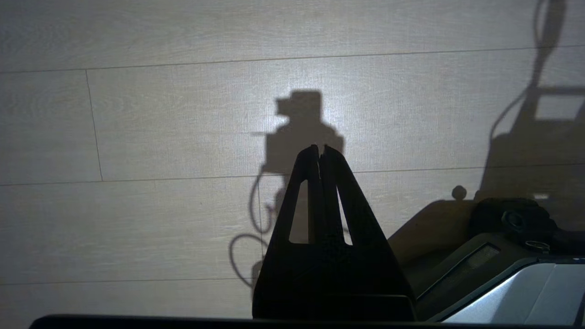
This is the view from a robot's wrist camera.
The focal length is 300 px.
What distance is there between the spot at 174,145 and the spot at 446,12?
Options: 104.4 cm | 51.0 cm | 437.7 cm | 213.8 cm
51.0 cm
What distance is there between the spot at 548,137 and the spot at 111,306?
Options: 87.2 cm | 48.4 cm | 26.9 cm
87.2 cm
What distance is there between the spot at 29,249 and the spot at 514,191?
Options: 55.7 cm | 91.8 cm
91.8 cm
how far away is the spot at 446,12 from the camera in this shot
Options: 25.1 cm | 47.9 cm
47.9 cm
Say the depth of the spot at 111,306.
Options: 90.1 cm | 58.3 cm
58.3 cm
